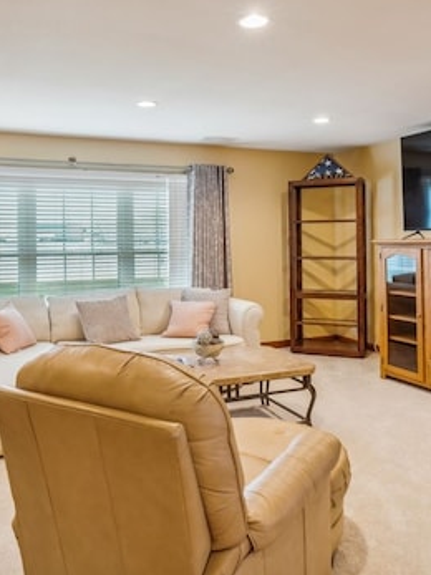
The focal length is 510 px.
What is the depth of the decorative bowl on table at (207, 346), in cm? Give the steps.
Edge pixels: (209, 328), (208, 363)
Real span ≈ 22.9 cm
Apparent span = √((209 - 208)² + (363 - 328)²) = 35 px
Depth = focal length × real span / apparent span = 510 × 22.9 / 35 = 333.7 cm
